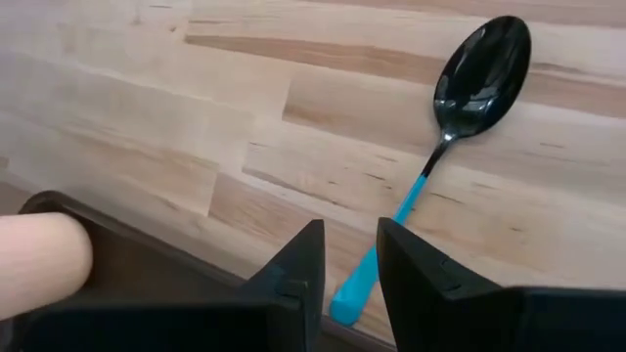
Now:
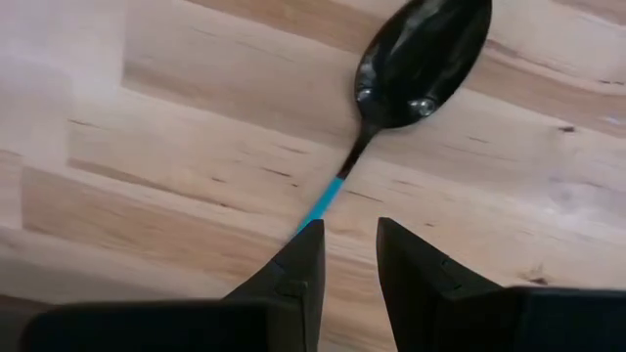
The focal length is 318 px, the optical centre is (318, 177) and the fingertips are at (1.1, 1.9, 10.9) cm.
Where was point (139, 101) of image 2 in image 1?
[289, 128]
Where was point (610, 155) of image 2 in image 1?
out of view
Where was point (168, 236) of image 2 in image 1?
[292, 226]
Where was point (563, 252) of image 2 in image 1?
out of view
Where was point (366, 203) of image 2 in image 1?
[448, 205]
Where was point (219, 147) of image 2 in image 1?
[335, 157]
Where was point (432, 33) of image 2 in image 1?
[483, 53]
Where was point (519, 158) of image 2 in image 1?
[607, 163]
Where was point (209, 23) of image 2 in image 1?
[338, 78]
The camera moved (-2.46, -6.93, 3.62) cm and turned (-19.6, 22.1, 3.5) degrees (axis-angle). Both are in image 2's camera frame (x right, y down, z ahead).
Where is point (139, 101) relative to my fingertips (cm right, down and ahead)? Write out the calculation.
Same point in image 1: (289, 128)
Lens distortion: small
With the camera's turn undone = (289, 128) rotated by (19.6, -22.1, -3.5) degrees = (131, -5)
Parallax in y = -5 - 101 = -106 px
Pixels from centre = -5 - 177 = -182 px
Depth = (focal length * move down - pixels from centre * move ahead) / parallax = (318 * (-6.93) - (-182) * 3.62) / (-106) = (-2203.74 - (-658.84)) / (-106) = -1544.9 / (-106) = 14.6 cm
Right of the camera = (x - centre x) * depth / focal length = (139 - 318) * 14.6 / 318 = -8.2 cm
Down from the camera = (y - centre y) * depth / focal length = (101 - 177) * 14.6 / 318 = -3.5 cm
Offset = (right, down, depth) - fingertips = (-8.2, -3.5, 14.6) - (1.1, 1.9, 10.9) = (-9.3, -5.4, 3.7) cm
If I closed now, would that point be between the fingertips? no
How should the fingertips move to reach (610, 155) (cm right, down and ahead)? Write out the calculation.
Same point in image 1: out of view, so can't triangulate
Estimated depth: about 16.2 cm
Right of the camera: about 15.1 cm
Down from the camera: about -1.1 cm
Offset = (right, down, depth) - fingertips = (15.1, -1.1, 16.2) - (1.1, 1.9, 10.9) = (14.0, -3.0, 5.3) cm
If I closed now, would that point be between the fingertips? no
